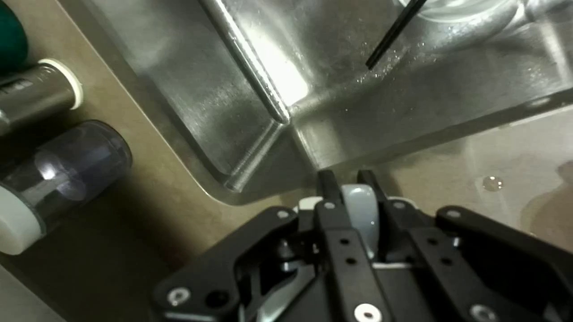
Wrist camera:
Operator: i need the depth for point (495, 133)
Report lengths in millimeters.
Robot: 201
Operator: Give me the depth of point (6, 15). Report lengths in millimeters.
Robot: 271
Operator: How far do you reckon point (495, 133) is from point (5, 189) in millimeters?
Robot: 335
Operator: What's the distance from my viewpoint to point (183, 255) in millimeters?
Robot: 386
